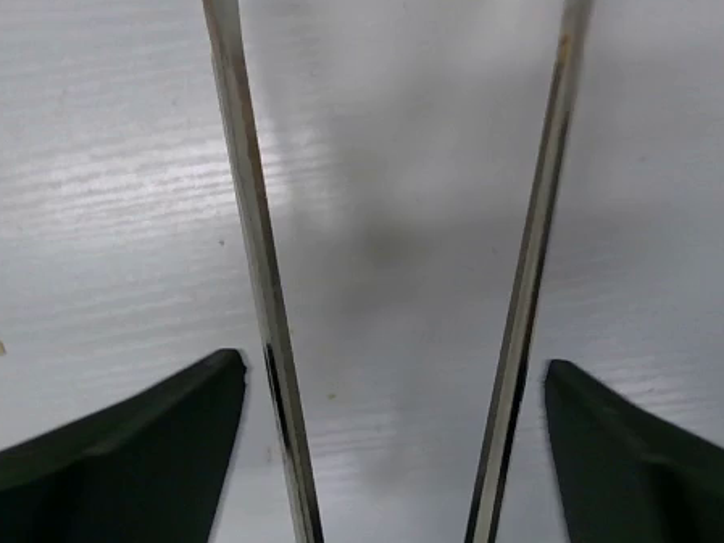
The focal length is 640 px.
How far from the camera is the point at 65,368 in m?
0.208

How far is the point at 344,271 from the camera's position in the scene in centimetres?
20.4

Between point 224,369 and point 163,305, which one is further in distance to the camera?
point 163,305

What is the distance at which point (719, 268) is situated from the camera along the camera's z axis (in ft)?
0.669

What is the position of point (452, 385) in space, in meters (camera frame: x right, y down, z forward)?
(0.031, 0.039, 0.210)

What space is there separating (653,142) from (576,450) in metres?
0.124

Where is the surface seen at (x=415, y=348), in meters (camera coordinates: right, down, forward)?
(0.018, 0.026, 0.208)

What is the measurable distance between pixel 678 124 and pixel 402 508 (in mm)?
158

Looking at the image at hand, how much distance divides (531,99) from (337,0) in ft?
0.214

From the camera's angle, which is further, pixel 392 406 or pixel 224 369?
pixel 392 406

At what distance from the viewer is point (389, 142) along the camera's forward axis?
0.648 feet

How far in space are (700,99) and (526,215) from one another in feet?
0.219

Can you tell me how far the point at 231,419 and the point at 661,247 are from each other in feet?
0.484

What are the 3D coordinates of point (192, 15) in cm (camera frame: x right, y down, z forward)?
(-4.9, -7.5, 19.2)

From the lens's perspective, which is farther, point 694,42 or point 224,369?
point 694,42

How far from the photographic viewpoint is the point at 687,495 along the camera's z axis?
0.066 meters

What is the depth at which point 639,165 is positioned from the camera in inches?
7.82

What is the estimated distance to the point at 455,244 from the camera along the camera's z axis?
0.203 metres

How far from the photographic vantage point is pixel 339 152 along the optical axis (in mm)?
198

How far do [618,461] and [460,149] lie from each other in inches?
5.01

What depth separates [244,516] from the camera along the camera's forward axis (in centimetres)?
21.7
